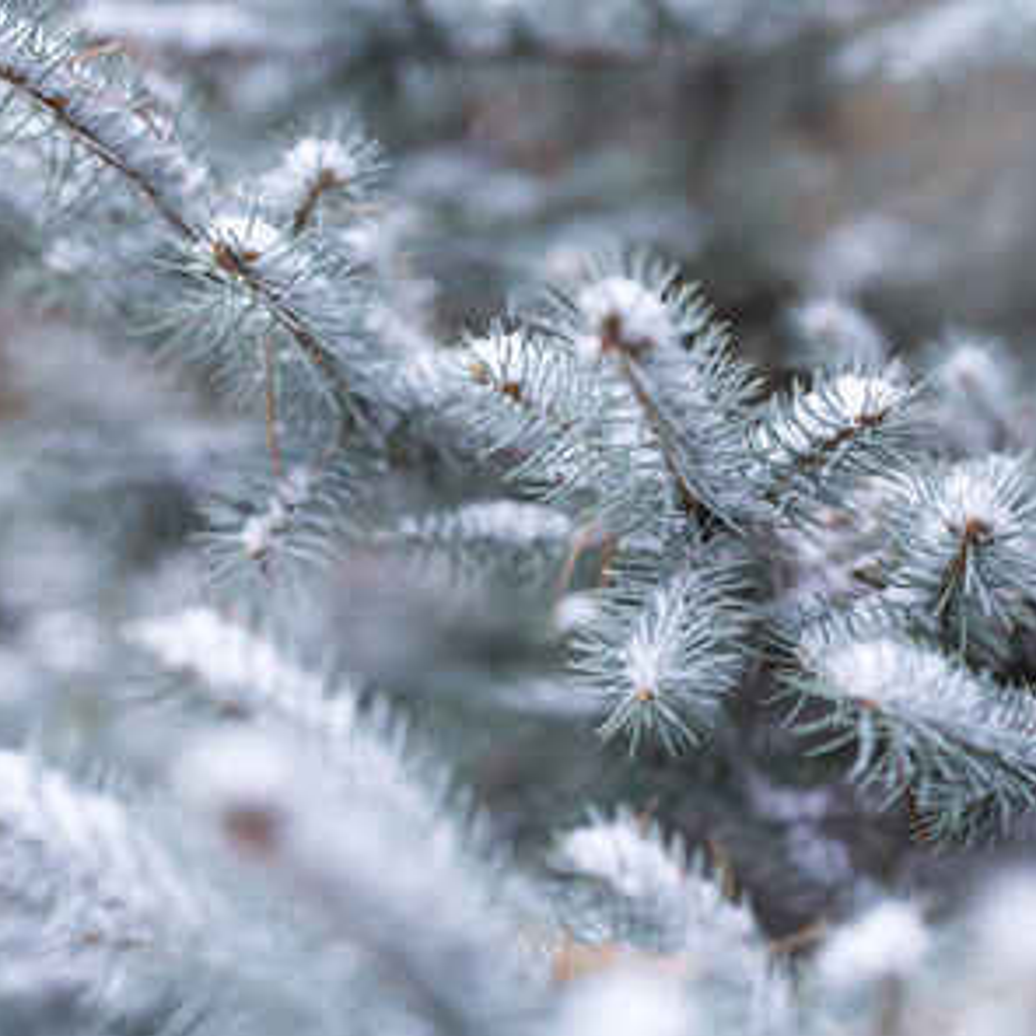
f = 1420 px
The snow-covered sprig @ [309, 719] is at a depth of 32 centimetres.
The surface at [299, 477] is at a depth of 43 centimetres.
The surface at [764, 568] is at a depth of 43 centimetres.
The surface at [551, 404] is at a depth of 37 centimetres.
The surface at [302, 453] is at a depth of 44 centimetres.
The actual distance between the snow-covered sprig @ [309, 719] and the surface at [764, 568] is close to 16 centimetres.
